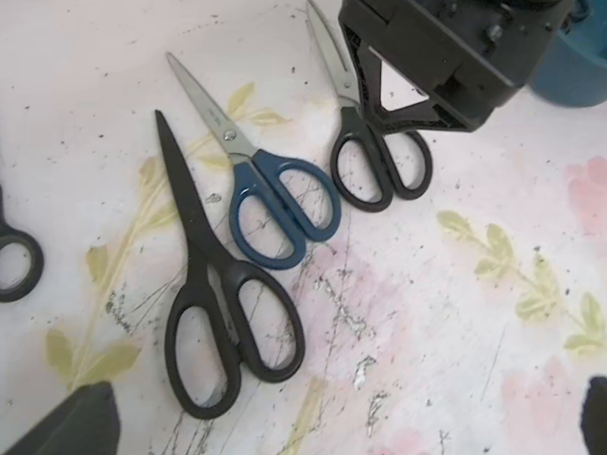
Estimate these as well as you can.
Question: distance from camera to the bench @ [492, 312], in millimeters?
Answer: 299 millimeters.

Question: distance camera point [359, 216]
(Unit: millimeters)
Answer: 316 millimeters.

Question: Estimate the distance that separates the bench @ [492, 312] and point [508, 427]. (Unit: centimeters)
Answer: 5.6 centimeters.

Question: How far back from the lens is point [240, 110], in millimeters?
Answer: 337 millimeters.

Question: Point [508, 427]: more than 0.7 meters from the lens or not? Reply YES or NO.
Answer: NO.

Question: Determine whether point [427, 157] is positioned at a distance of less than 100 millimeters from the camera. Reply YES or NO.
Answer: NO.

